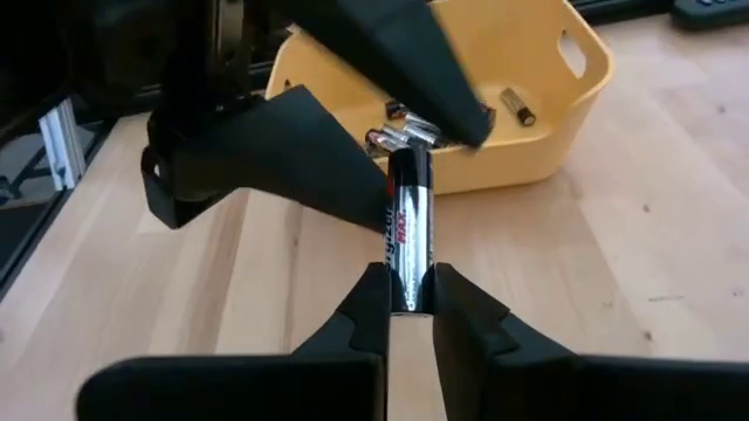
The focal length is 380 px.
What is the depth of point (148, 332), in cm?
24.0
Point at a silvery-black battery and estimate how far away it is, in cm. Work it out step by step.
Location: (410, 261)
Opposite edges: (406, 149), (411, 313)
Apparent size = sqrt((411 - 406)^2 + (313 - 149)^2) = 164 px
True size: about 4.7 cm
Depth = focal length * true size / apparent size = 380 * 4.7 / 164 = 10.9 cm
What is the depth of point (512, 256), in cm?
22.7
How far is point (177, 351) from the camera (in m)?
0.23
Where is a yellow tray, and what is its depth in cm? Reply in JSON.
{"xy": [510, 35], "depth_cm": 29.4}
